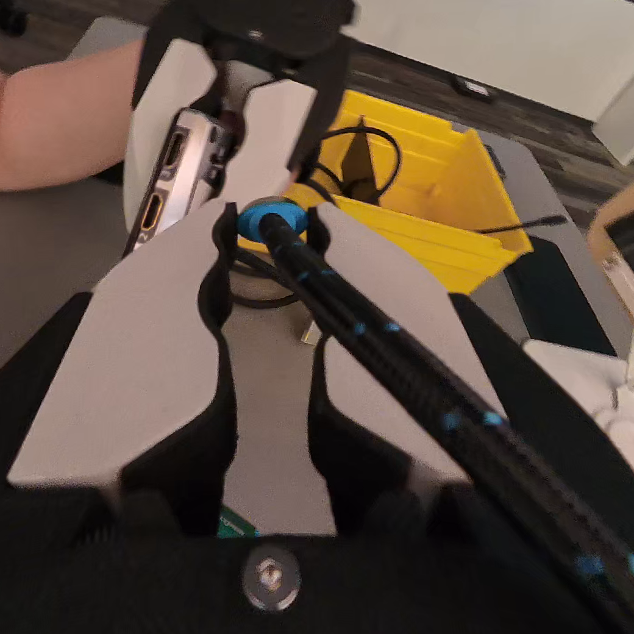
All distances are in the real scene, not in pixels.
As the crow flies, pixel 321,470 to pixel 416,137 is 58.5 centimeters.
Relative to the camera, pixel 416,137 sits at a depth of 59.6 centimeters.
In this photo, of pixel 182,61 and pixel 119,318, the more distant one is pixel 182,61.
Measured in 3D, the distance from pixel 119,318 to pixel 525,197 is 78.2 centimeters.
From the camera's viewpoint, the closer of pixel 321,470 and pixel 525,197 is pixel 321,470.
